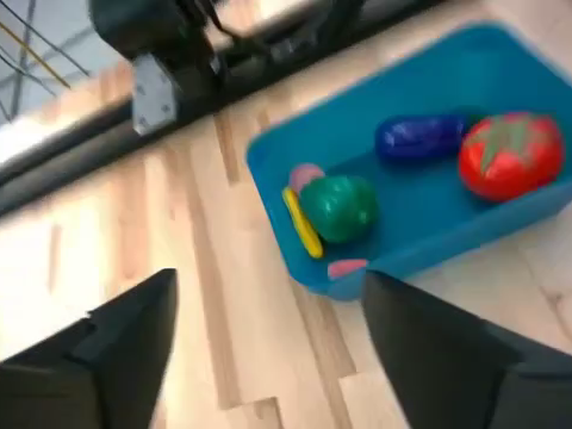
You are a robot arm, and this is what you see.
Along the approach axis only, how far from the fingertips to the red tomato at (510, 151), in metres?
About 0.14 m
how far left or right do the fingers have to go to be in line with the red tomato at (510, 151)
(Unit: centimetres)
16 cm to the right
